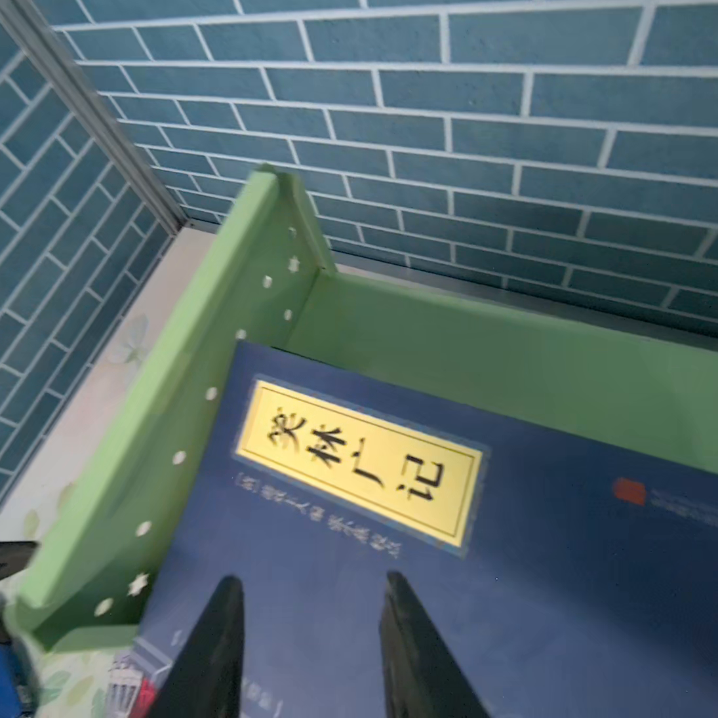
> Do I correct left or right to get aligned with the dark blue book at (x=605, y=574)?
Right
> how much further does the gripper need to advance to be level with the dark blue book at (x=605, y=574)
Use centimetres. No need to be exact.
Approximately 2 centimetres
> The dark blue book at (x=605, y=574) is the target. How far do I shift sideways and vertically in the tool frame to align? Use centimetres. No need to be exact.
Right 9 centimetres, down 2 centimetres
